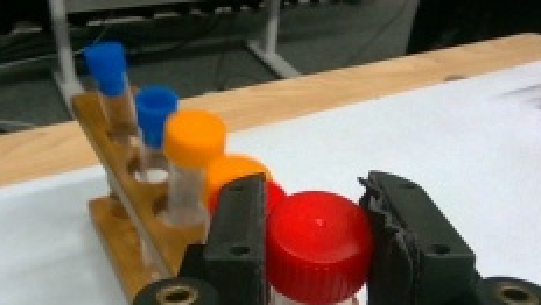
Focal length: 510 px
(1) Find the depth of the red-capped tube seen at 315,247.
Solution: Along the camera's viewing axis, the red-capped tube seen at 315,247 is 9.0 centimeters out.
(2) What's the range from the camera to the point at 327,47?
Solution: The distance between the lens and the point at 327,47 is 217.3 centimeters.
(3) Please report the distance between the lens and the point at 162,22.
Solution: The estimated depth of the point at 162,22 from the camera is 222.9 centimeters.
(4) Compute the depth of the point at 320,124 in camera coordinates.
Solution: Along the camera's viewing axis, the point at 320,124 is 43.5 centimeters out.
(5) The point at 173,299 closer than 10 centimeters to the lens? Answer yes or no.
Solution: yes
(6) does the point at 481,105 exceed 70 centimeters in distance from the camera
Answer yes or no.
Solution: no
